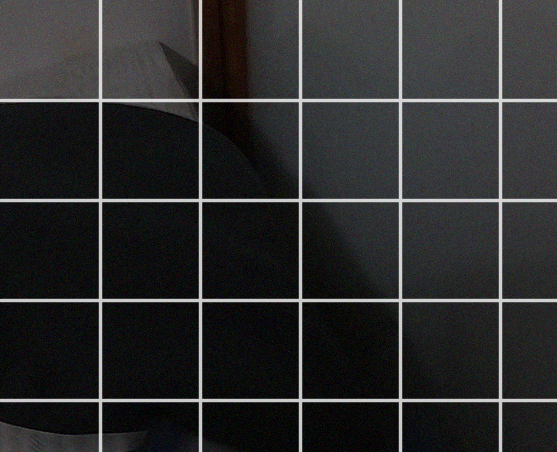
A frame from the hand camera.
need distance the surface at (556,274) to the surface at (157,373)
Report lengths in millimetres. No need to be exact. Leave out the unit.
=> 141
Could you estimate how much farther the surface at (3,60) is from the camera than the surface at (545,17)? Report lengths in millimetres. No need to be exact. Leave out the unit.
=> 224
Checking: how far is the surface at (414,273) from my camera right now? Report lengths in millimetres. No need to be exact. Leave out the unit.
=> 220
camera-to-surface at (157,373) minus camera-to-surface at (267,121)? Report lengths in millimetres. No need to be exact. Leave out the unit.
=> -271
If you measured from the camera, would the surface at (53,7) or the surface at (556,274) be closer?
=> surface at (556,274)
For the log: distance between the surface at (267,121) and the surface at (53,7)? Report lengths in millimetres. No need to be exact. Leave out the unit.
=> 244
